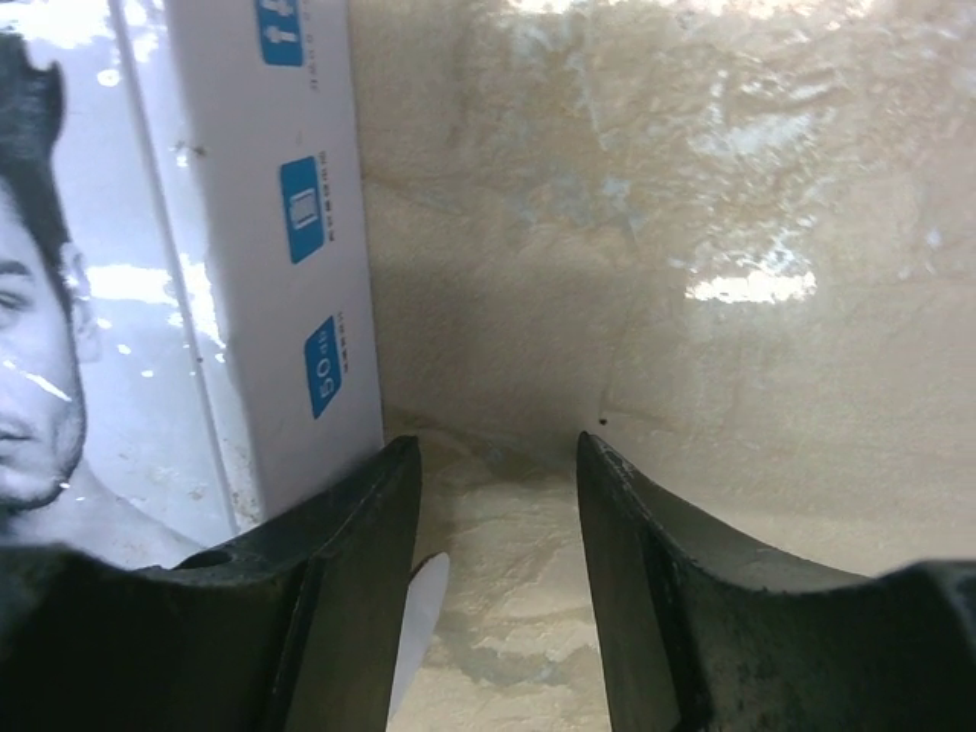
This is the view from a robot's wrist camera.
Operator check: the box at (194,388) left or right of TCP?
Left
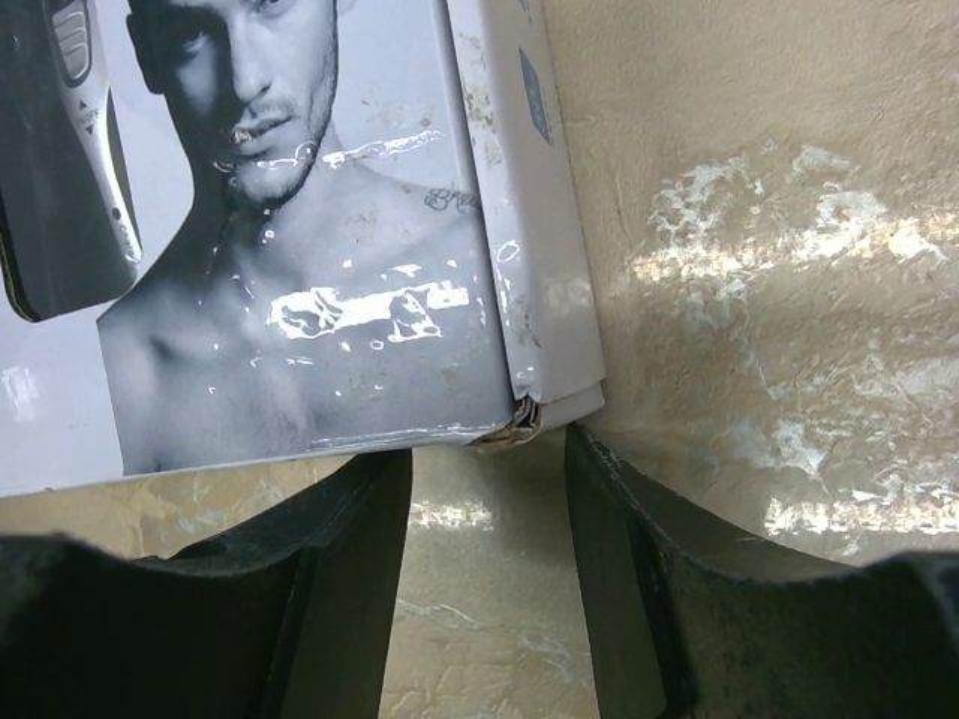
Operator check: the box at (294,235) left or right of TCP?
Left
